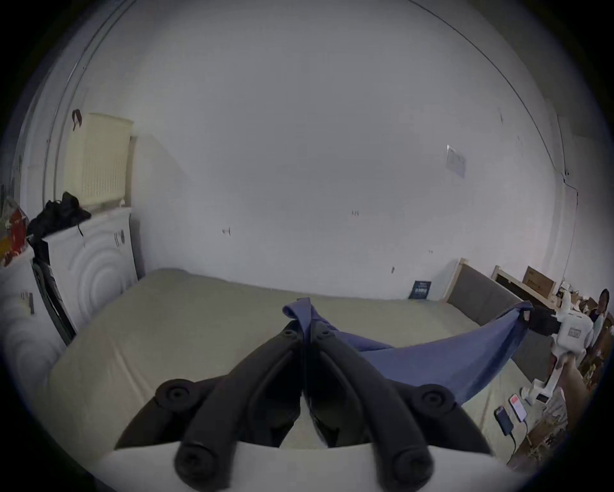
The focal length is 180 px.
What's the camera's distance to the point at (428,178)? The camera sees the point at (428,178) at a depth of 87.5 cm.
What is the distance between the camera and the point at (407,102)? The point at (407,102) is at a depth of 71.5 cm.
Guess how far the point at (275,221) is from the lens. Along the camera's viewing axis, the point at (275,221) is 88.2 cm out.
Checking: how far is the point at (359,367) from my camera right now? The point at (359,367) appears at a camera distance of 6.3 cm.
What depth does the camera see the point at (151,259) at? The point at (151,259) lies at roughly 87.5 cm from the camera.
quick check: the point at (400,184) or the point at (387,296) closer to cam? Measured from the camera, the closer of the point at (400,184) and the point at (387,296) is the point at (400,184).
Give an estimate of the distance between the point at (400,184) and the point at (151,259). As the crow flies, the point at (400,184) to the point at (151,259) is 156.1 cm.
